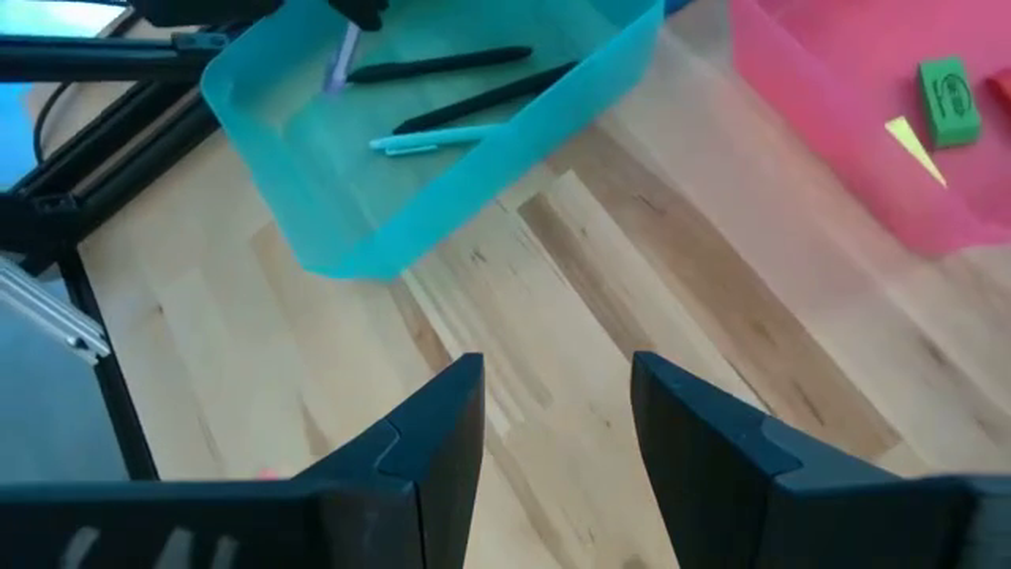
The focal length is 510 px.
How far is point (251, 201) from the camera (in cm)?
39.3
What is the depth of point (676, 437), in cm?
8.3
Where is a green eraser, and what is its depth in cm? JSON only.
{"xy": [945, 97], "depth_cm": 27.6}
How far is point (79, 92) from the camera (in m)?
0.466
